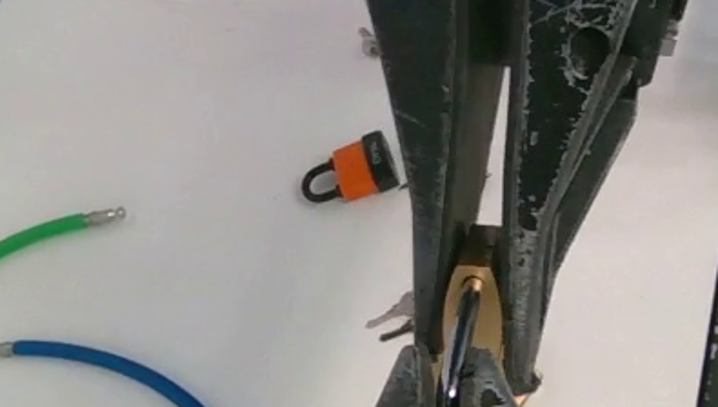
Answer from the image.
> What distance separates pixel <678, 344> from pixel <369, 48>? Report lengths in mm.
The distance is about 351 millimetres.
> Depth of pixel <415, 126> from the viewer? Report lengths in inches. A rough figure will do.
The depth is 6 inches.
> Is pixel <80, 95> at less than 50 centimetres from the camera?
No
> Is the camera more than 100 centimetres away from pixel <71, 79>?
No
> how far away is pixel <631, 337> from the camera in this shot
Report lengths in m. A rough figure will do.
Around 0.49 metres.
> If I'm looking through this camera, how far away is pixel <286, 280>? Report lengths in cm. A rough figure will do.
Looks like 58 centimetres.
